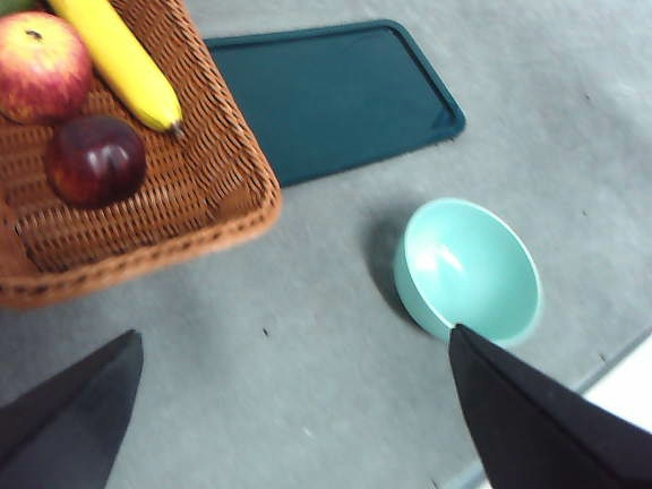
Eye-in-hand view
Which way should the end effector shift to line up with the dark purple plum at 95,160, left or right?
I'm going with left.
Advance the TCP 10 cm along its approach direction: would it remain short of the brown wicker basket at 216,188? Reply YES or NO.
YES
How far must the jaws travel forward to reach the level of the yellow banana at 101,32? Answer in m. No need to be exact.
Around 0.30 m forward.
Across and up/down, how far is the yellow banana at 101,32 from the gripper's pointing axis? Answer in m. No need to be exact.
To center the yellow banana at 101,32 on the tool axis, the gripper moves 0.15 m left and 0.07 m up.
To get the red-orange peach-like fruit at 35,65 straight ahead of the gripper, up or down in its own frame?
Go up.
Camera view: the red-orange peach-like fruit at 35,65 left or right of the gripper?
Easy: left.
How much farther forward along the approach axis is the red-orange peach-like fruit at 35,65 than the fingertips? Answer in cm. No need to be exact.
Roughly 24 cm.
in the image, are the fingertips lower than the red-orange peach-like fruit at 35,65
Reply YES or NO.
YES.
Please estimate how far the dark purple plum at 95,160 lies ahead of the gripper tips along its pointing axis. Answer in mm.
206 mm ahead.
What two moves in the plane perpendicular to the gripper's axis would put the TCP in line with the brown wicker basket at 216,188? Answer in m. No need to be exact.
Move the gripper 0.06 m left and 0.04 m down.
